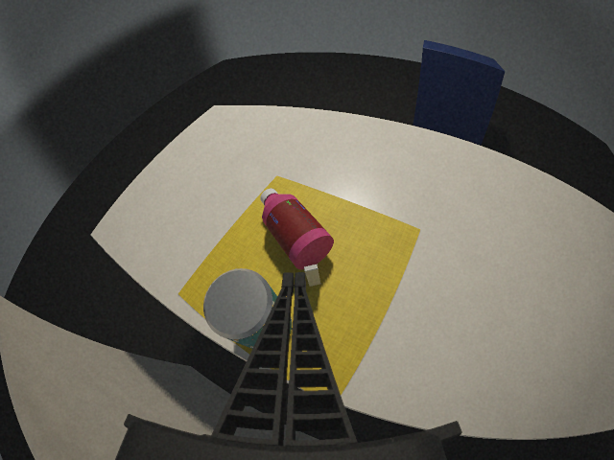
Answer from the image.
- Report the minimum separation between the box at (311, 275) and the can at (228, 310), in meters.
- 0.045 metres
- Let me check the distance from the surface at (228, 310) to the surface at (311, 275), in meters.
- 0.122 metres
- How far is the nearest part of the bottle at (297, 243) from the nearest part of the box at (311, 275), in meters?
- 0.017 metres
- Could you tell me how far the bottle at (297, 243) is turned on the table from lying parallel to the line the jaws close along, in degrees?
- 57°
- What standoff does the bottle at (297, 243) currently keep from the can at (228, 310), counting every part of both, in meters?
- 0.049 metres
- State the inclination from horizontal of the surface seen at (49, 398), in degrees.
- 90°
